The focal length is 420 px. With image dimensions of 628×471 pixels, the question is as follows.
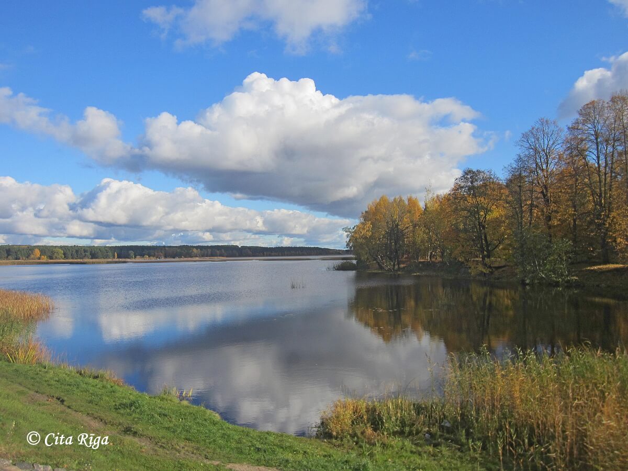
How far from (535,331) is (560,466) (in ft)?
48.8

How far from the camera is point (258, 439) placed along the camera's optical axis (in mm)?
8477

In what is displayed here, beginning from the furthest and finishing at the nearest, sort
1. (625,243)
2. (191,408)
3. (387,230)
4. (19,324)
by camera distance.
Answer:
1. (387,230)
2. (625,243)
3. (19,324)
4. (191,408)

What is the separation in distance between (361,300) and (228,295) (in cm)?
1317

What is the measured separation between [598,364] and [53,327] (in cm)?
2672

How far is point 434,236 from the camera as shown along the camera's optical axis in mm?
64062

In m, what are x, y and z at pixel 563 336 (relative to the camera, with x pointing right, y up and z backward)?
(11.25, -4.53, -18.94)

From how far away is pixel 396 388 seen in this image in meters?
12.8

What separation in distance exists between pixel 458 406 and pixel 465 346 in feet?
28.3

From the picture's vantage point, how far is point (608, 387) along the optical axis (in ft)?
29.1

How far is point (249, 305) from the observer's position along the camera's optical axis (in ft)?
108

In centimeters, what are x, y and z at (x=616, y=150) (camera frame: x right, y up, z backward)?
(2490, 696, -3466)

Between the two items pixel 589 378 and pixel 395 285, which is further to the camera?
pixel 395 285

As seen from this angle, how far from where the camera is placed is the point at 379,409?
9.92m

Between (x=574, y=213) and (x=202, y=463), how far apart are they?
1588 inches

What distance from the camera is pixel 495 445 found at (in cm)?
820

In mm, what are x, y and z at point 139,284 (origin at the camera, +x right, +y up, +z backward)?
(-22686, -6428, -54688)

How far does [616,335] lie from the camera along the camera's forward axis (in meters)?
18.0

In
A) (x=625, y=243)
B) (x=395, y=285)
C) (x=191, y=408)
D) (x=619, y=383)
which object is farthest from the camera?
(x=395, y=285)

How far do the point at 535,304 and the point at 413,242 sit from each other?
142ft

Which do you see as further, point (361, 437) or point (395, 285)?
point (395, 285)

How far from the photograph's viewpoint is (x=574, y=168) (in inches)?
1518

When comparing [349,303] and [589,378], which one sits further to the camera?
[349,303]
